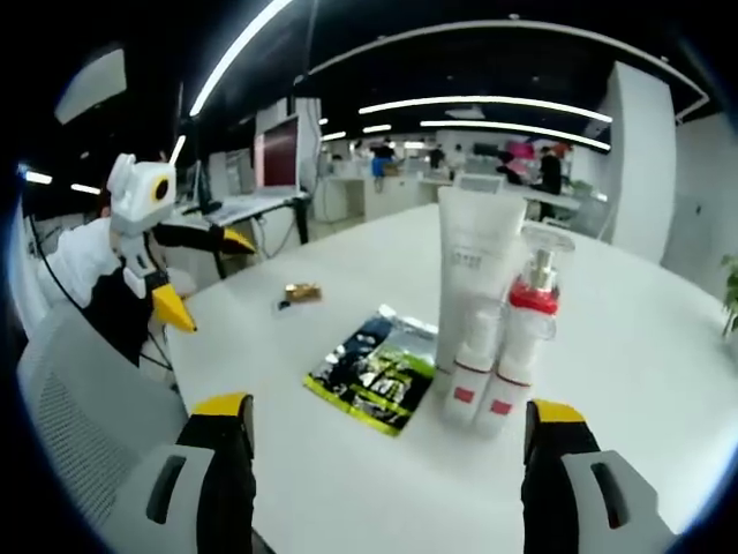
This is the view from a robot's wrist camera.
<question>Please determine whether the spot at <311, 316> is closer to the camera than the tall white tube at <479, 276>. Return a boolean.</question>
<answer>False</answer>
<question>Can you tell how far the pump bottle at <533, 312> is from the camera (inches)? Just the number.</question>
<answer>5.4</answer>
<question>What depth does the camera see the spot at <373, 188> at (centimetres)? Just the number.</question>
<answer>278.1</answer>
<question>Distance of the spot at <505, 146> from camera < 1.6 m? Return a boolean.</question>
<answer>False</answer>
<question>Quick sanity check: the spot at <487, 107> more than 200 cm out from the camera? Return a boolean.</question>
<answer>True</answer>
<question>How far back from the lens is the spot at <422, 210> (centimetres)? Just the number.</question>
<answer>97.9</answer>
